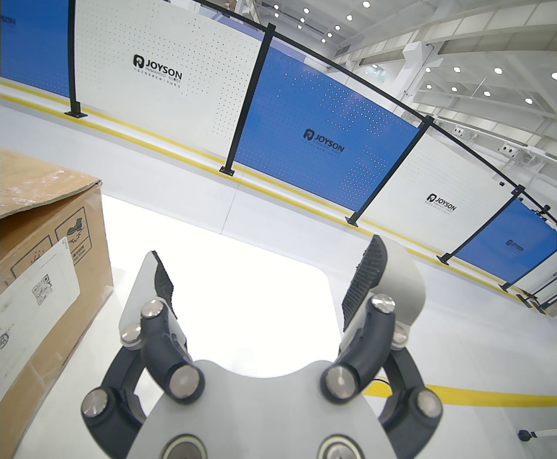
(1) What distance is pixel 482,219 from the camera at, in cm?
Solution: About 222.0 cm.
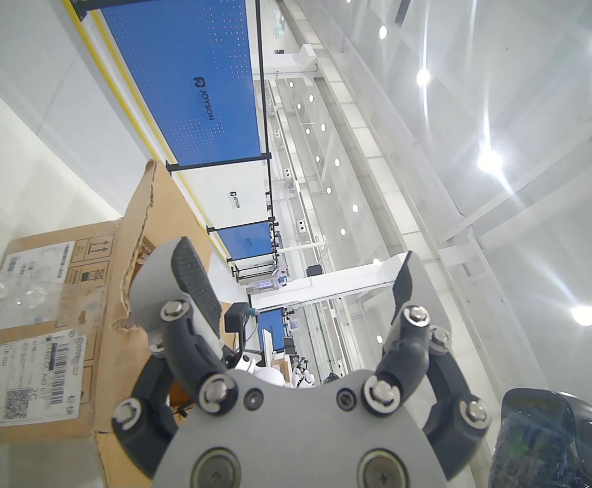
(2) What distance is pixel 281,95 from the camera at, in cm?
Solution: About 841.0 cm.
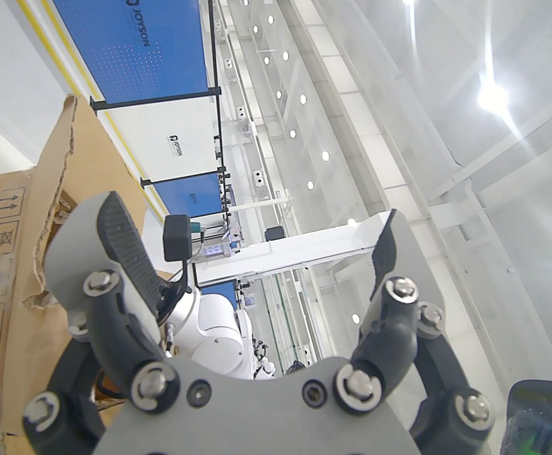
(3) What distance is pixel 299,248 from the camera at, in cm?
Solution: About 584.3 cm.
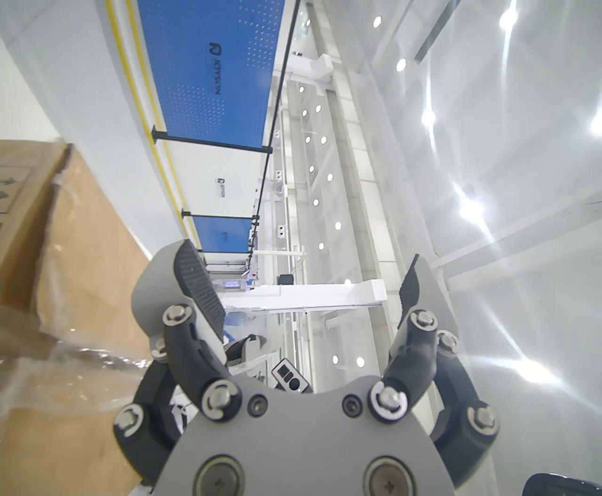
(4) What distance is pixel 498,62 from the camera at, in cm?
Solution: About 333.4 cm.
